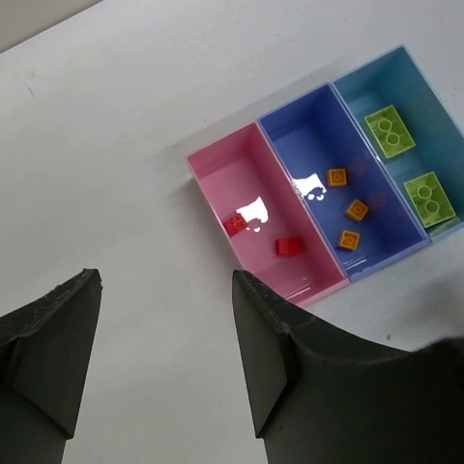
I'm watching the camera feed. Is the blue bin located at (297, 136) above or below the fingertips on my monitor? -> above
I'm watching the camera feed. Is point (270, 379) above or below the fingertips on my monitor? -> below
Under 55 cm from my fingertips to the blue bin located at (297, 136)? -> yes
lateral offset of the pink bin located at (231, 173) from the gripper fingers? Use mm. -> right 66 mm
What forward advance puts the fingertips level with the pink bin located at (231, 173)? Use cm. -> ~23.4 cm
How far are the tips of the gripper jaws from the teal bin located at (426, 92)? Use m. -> ~0.335 m
